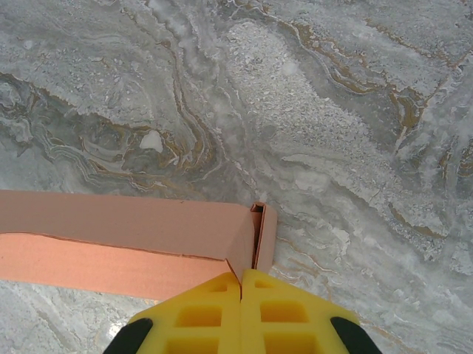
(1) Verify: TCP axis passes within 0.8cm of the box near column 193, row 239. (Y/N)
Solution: N
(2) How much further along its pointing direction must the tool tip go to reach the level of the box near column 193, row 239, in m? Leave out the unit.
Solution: 0.011
